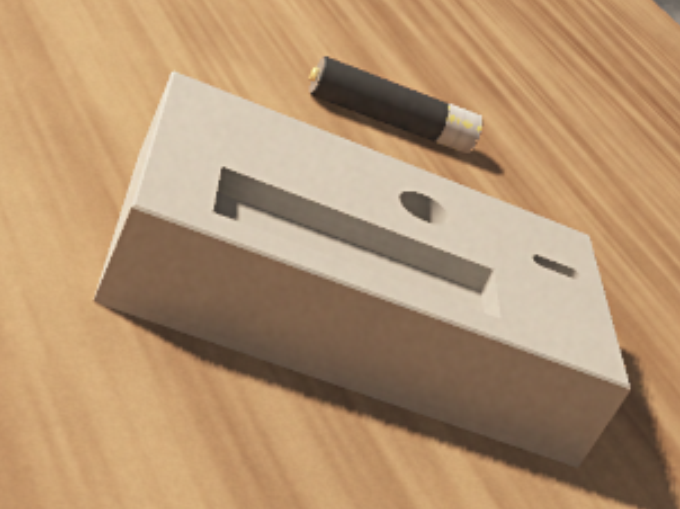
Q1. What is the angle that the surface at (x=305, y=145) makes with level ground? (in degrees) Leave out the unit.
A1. 0

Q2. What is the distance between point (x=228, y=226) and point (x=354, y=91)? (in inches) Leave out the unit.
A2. 4.4

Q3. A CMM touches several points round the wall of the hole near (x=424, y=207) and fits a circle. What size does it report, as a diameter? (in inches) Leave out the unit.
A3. 0.4

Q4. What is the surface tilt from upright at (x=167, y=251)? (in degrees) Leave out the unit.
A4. 0

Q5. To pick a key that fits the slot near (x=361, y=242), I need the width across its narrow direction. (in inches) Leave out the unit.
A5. 0.7

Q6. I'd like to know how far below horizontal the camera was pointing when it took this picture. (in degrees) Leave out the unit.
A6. 29

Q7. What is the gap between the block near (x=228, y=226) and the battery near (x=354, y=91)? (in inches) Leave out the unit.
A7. 2.2

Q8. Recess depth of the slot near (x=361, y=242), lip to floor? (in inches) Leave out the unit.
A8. 0.2

